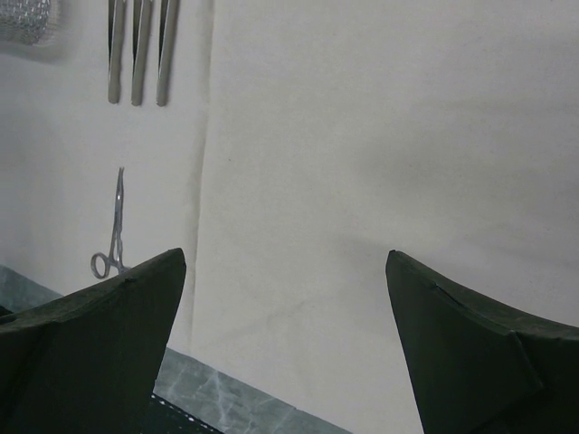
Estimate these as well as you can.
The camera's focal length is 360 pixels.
<question>What direction, left or right, puts the gripper in line with the tweezers at pixel <167, 22>?</question>
<answer>Left</answer>
<question>How far forward along the gripper's axis does the tweezers at pixel <167, 22> sit relative to the gripper's fingertips?</question>
<answer>~0.210 m</answer>
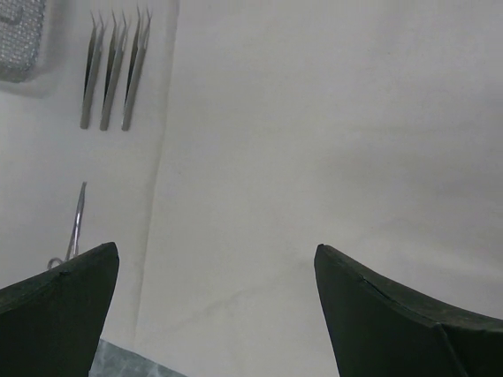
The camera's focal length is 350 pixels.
<question>What direction, left or right, puts the gripper in line with the tweezers at pixel <97, 35>?</question>
<answer>Left</answer>
<question>How far forward along the gripper's axis does the tweezers at pixel <97, 35> sit relative to the gripper's fingertips?</question>
<answer>~0.290 m</answer>
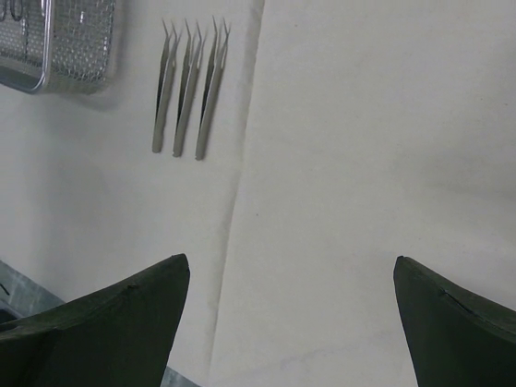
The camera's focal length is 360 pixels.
<question>What direction, left or right, puts the gripper in line with the tweezers at pixel <169, 53>?</question>
<answer>Left</answer>
<question>How far forward along the gripper's axis does the tweezers at pixel <169, 53> sit relative to the gripper's fingertips?</question>
<answer>~0.251 m</answer>
